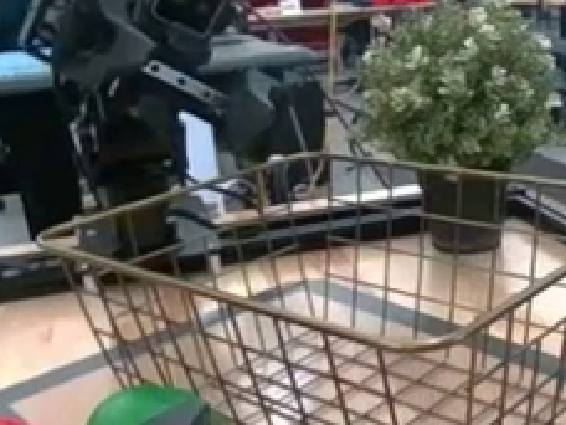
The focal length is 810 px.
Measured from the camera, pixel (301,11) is 186.5 inches away.
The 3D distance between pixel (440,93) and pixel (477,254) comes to 6.3 inches.
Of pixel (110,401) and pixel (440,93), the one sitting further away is pixel (440,93).
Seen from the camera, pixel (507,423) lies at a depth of 17.3 inches.
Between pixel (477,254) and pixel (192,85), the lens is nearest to pixel (192,85).
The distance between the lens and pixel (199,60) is 23.3 inches.
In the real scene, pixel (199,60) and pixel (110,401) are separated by 11.0 inches, point to point.
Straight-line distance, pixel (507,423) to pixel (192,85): 12.3 inches.
